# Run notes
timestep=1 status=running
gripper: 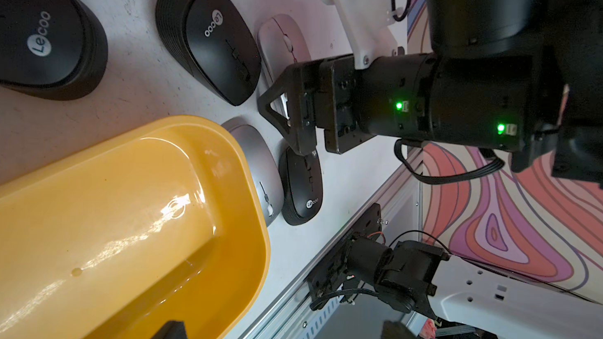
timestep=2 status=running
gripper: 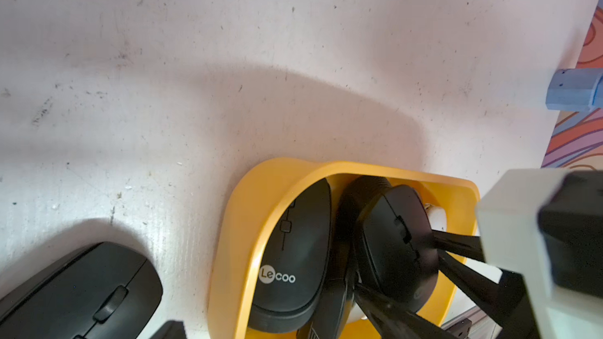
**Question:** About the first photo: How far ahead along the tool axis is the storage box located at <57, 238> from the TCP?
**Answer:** 85 millimeters

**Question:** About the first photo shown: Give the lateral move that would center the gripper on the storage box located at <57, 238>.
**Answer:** left: 148 millimeters

